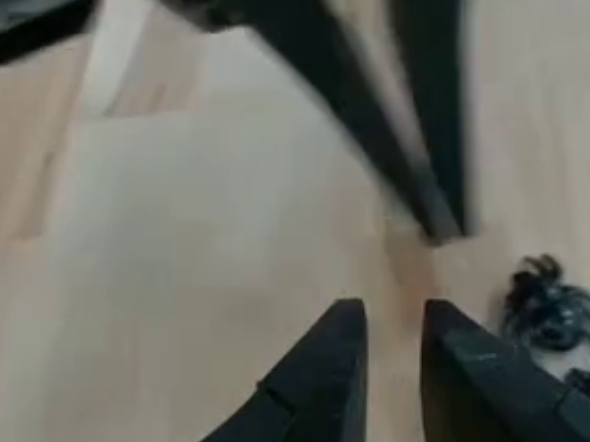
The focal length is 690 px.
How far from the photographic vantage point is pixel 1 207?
0.707 feet

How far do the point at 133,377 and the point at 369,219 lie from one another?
0.073 m

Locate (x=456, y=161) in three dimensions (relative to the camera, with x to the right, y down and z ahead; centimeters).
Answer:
(3.3, -1.2, 13.6)

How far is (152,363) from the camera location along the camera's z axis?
170 mm

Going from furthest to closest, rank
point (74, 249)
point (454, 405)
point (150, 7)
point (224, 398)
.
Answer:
point (150, 7) → point (74, 249) → point (224, 398) → point (454, 405)

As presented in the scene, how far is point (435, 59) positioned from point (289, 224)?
73 millimetres

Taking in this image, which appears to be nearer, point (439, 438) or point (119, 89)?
point (439, 438)

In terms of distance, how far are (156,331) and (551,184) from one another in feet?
0.366

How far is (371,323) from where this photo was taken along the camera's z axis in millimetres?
166

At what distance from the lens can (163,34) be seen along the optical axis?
0.854 feet

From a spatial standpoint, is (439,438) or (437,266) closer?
(439,438)

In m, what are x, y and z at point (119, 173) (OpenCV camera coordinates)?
(-0.054, -0.015, 0.216)

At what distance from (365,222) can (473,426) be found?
0.112 metres

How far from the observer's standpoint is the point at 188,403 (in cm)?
16.1

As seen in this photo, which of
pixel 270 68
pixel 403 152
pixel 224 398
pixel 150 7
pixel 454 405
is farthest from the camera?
pixel 150 7

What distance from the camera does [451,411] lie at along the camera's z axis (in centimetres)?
8.5

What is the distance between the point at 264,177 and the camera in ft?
0.667

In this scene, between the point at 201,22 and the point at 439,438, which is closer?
the point at 439,438

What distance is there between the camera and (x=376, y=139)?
5.35 inches

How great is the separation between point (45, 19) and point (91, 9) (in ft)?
0.038

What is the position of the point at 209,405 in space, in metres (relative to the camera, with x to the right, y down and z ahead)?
(-0.019, 0.043, 0.160)

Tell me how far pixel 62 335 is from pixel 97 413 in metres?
0.026

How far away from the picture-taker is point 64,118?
0.780 feet
